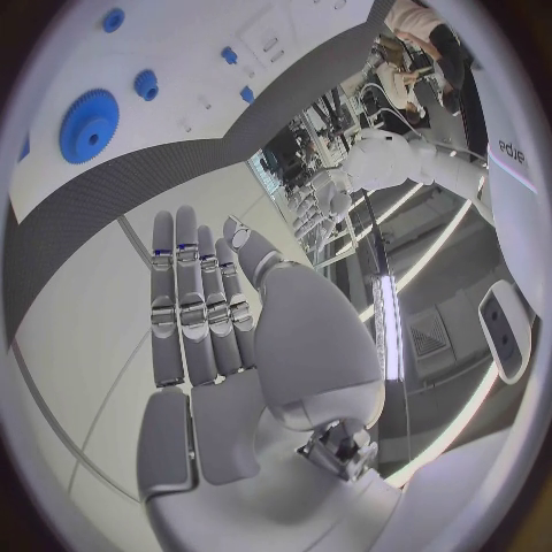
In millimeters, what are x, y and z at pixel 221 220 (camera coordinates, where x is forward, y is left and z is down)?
(1236, 412, -376)

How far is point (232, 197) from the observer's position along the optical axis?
1.291 meters

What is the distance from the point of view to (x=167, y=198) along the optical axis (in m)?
0.901

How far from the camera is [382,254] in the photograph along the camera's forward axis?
644 mm

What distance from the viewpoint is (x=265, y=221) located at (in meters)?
1.442

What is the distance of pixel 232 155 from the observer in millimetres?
504

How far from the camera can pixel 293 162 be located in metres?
1.882

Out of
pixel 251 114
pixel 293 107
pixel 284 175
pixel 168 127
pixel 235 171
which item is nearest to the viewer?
pixel 168 127

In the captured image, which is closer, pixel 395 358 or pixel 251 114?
pixel 251 114

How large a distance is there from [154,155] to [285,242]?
1.355m

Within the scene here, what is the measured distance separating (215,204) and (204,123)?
1.056 metres

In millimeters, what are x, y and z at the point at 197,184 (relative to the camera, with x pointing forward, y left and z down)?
(1057, 570, -571)

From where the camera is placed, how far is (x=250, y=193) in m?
1.405

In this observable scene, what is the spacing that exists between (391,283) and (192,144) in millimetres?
805

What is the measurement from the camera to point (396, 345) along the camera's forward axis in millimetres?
479

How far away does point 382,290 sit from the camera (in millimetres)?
592

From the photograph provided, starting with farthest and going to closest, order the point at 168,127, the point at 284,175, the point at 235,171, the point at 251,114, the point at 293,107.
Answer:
the point at 284,175 > the point at 235,171 > the point at 293,107 > the point at 251,114 > the point at 168,127

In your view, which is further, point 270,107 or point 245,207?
point 245,207

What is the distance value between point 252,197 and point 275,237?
384mm

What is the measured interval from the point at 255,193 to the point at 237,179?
220mm

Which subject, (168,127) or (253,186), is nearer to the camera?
(168,127)

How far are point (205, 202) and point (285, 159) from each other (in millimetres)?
1324

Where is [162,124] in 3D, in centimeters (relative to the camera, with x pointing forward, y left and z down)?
(14.3, 14.7, -16.5)
